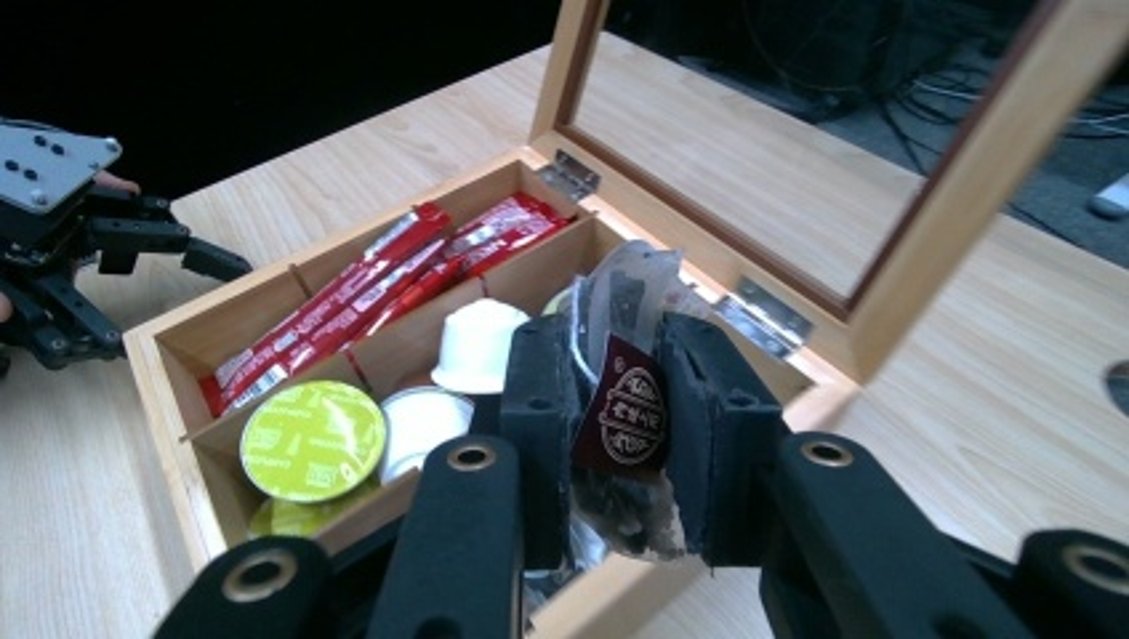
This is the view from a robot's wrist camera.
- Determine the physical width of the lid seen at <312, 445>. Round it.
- about 5 cm
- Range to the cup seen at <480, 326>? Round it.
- about 25 cm
